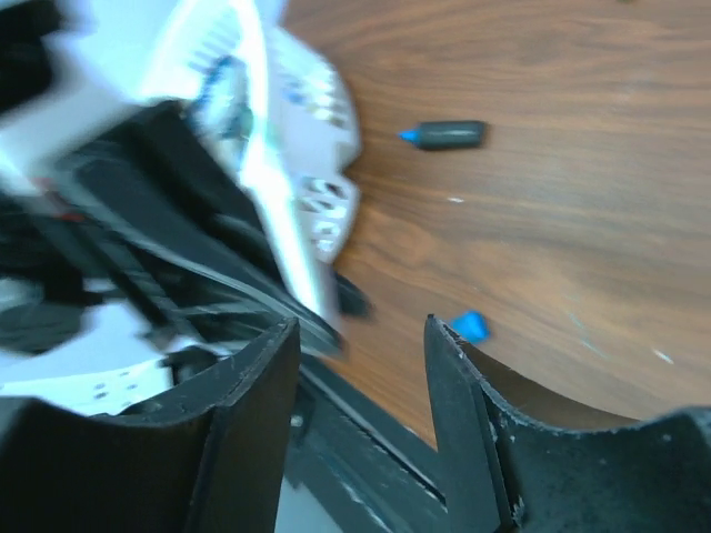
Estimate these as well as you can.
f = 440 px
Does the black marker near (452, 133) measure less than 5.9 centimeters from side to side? yes
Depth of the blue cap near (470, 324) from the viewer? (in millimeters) Estimated at 377 millimeters.
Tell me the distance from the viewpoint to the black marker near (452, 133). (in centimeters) Approximately 41.3 centimeters.
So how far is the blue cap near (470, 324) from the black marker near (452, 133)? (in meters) 0.180 meters or so.
